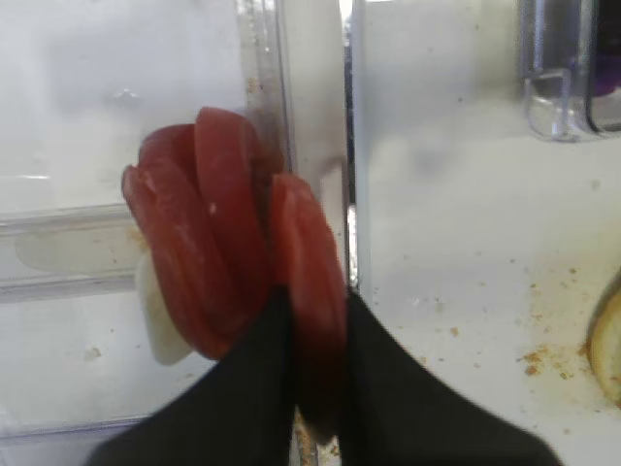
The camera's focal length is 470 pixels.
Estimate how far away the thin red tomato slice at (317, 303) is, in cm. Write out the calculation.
Actual size ≈ 1.2 cm
Edges: (293, 307), (345, 299)
Size in pixels = √((345 - 293)² + (307 - 299)²) = 53 px
Distance = focal length · actual size / size in pixels = 470 · 1.2 / 53 = 10.6 cm
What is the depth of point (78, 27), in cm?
17.1
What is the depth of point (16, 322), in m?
0.205
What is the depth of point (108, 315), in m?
0.206
